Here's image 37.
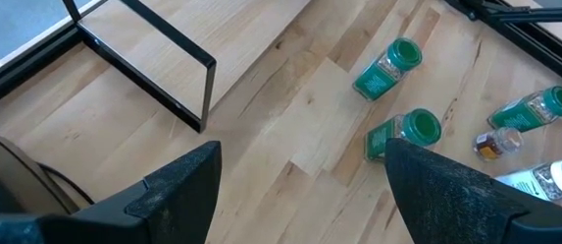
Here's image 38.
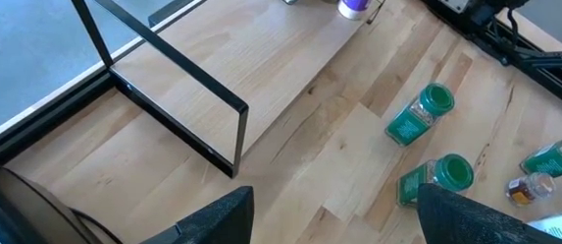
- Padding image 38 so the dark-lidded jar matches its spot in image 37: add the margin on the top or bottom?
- bottom
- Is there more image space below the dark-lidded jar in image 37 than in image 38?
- yes
